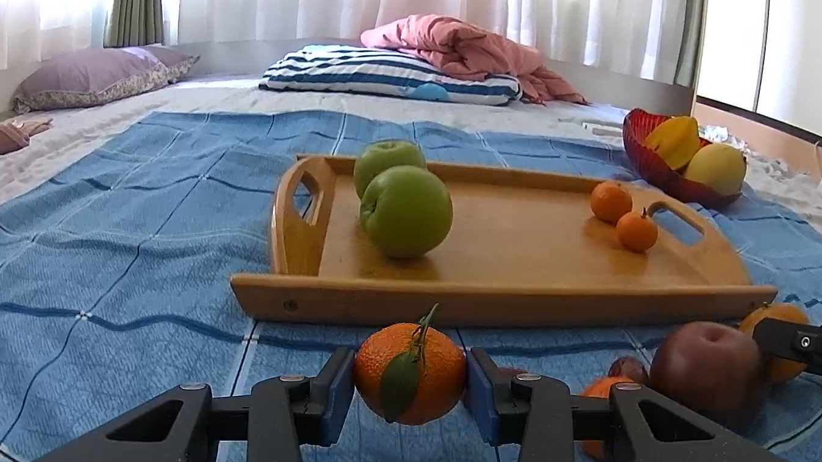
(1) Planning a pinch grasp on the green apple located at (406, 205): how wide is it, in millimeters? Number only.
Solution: 58
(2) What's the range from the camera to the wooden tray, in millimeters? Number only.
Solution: 326
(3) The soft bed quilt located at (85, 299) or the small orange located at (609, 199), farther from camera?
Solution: small orange
